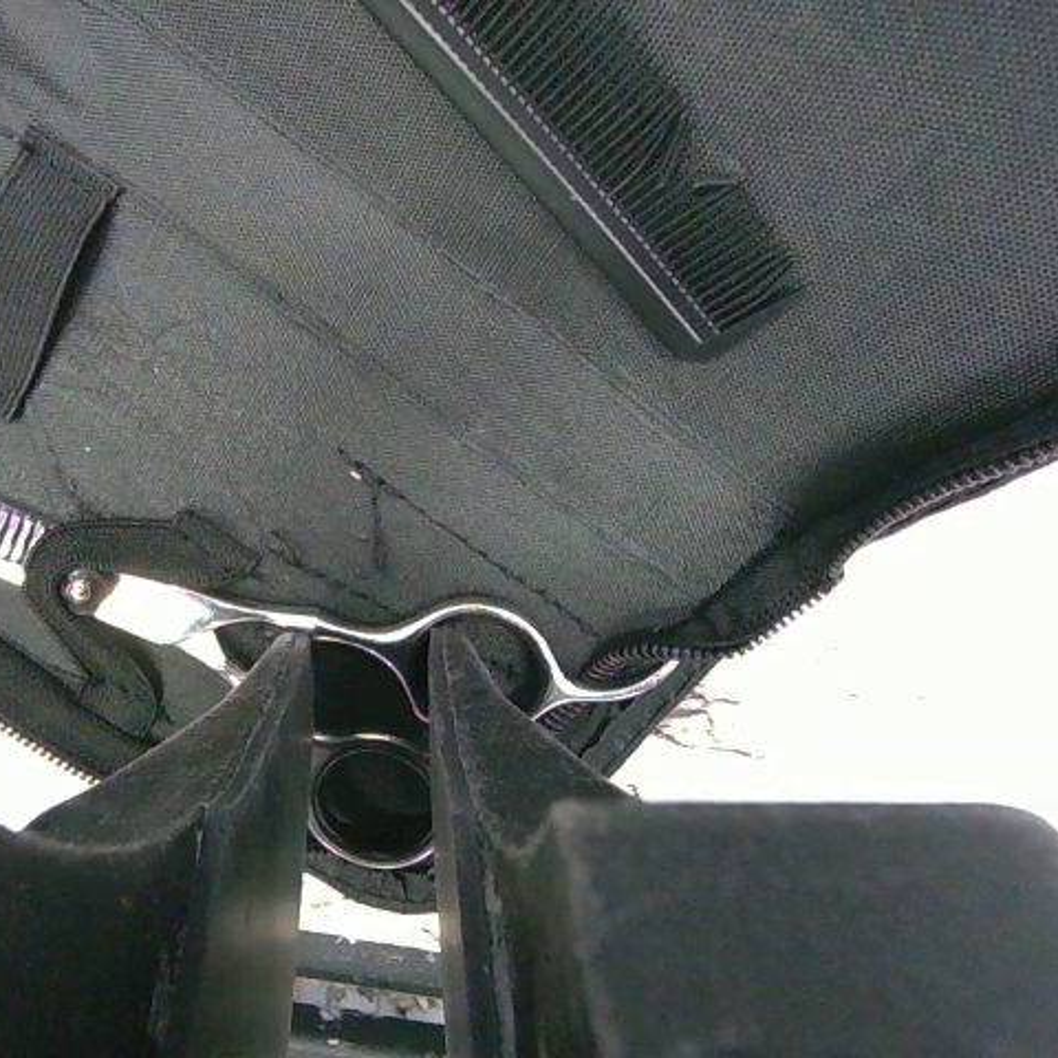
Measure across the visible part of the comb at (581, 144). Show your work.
Real size ≈ 2.2 cm
Opposite edges: (532, 188), (662, 73)
Size in pixels = √((662 - 532)² + (188 - 73)²) = 174 px
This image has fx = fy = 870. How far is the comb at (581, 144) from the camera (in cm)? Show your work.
Distance from the camera = focal length × real size / size in pixels = 870 × 2.2 / 174 = 11.0 cm
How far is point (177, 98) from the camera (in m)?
0.13
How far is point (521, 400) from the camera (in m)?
0.14
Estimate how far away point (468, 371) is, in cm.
13.5
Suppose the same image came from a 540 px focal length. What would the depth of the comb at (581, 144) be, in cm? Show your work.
Distance from the camera = focal length × real size / size in pixels = 540 × 2.2 / 174 = 6.8 cm
